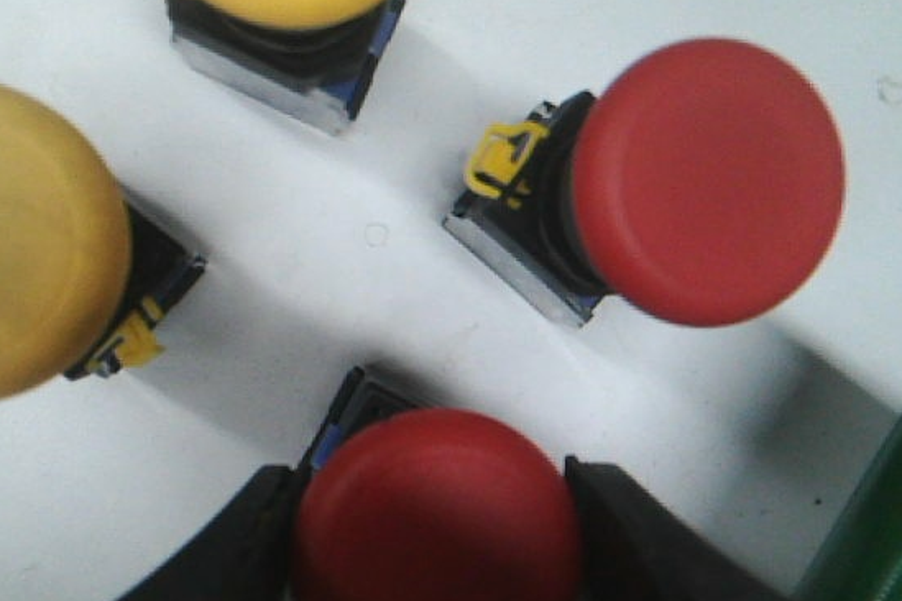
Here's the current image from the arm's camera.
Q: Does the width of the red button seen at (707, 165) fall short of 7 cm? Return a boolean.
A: true
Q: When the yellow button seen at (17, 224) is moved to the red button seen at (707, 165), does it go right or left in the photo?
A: right
